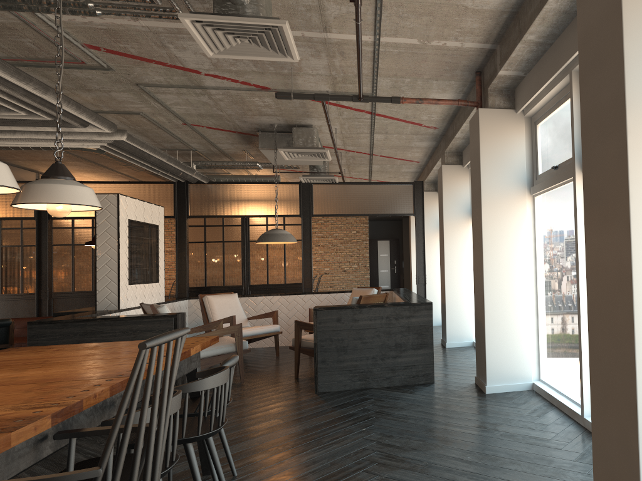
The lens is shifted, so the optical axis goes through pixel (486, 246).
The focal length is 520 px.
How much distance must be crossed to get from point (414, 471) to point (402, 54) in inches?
136

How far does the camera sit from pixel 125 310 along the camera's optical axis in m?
5.88

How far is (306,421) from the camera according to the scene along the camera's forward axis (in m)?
4.11

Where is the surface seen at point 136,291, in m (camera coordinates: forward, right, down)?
(6.18, -4.14, 0.54)

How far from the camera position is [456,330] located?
24.9 feet

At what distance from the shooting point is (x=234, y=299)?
7449 mm

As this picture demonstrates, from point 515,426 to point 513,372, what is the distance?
1.07 m

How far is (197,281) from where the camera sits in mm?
9635

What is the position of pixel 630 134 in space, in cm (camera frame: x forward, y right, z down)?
(217, 60, -46)

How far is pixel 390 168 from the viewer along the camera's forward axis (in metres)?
10.1

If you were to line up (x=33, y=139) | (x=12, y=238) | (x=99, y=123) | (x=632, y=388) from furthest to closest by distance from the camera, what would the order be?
(x=12, y=238)
(x=33, y=139)
(x=99, y=123)
(x=632, y=388)

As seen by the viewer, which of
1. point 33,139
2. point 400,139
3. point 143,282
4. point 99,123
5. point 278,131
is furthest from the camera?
point 400,139

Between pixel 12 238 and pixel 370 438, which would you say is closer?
pixel 370 438

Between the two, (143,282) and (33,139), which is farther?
(143,282)

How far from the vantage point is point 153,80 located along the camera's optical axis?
5.10m

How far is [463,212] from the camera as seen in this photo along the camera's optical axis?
25.2 ft

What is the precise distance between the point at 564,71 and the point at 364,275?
35.7ft

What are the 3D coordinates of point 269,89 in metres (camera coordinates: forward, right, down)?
(5.45, -2.27, -1.63)

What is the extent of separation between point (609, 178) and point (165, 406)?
186 centimetres

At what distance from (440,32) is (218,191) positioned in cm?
622

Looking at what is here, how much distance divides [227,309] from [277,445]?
14.1 ft

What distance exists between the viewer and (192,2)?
3.65m

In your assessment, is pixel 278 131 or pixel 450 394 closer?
pixel 450 394
